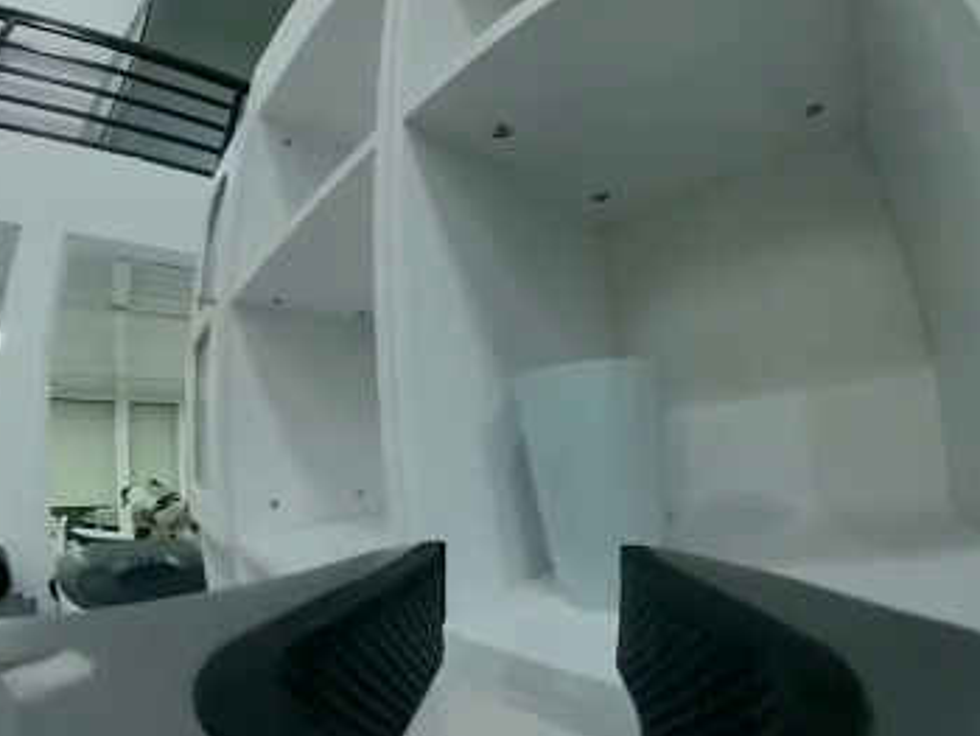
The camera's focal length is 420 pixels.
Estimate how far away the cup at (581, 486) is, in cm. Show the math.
Physical size ≈ 6.5 cm
Edges: (535, 494), (662, 474)
Size in pixels = √((662 − 535)² + (494 − 474)²) = 129 px
Depth = focal length × physical size ÷ size in pixels = 420 × 6.5 ÷ 129 = 21.2 cm
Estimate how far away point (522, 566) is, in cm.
24.5
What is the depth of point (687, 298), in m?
0.356
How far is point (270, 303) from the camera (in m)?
0.509
